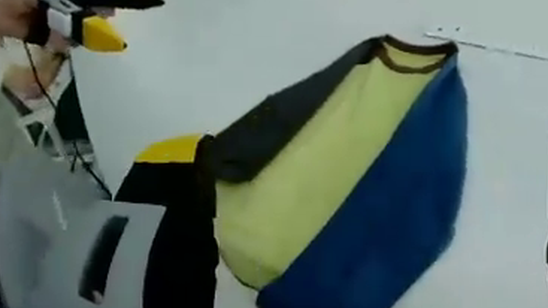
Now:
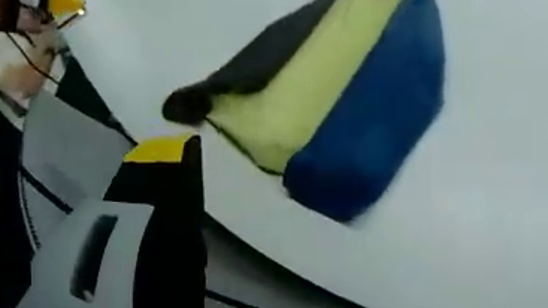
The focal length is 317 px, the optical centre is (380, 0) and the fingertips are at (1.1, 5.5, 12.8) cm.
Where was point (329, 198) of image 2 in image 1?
out of view
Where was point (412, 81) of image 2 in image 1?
[423, 198]
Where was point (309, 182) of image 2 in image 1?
out of view
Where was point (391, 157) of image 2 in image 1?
[381, 301]
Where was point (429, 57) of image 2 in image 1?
[447, 167]
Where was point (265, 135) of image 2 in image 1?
[245, 243]
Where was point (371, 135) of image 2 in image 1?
[362, 272]
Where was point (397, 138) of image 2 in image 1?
[393, 277]
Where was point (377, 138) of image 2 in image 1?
[368, 276]
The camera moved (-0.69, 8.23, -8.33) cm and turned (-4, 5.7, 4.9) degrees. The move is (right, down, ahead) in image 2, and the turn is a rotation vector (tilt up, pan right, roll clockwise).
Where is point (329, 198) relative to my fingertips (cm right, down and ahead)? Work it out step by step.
Same point in image 1: out of view, so can't triangulate
Depth: about 24.0 cm
Right of the camera: about -4.6 cm
Down from the camera: about 17.6 cm
Offset = (right, down, depth) - fingertips = (-4.6, 17.6, 24.0) - (1.1, 5.5, 12.8) = (-5.7, 12.1, 11.2) cm
Would closing now pinch that exact spot? no
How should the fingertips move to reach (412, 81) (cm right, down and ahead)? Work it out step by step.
Same point in image 1: (423, 198)
Lens distortion: too large to triangulate
Depth: about 35.5 cm
Right of the camera: about 3.7 cm
Down from the camera: about 9.3 cm
Offset = (right, down, depth) - fingertips = (3.7, 9.3, 35.5) - (1.1, 5.5, 12.8) = (2.6, 3.8, 22.7) cm
Would closing now pinch that exact spot? no
